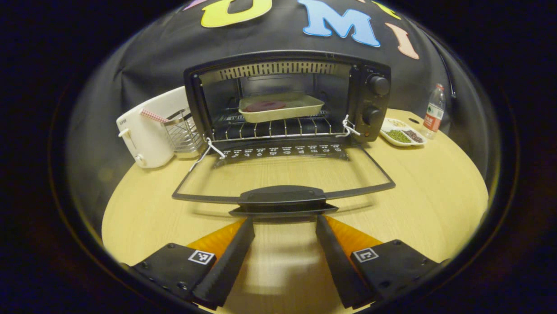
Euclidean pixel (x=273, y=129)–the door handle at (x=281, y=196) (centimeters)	16.1
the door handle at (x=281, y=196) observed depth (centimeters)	14.2
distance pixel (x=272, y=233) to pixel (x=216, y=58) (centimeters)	60.3
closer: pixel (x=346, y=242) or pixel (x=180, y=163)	pixel (x=346, y=242)
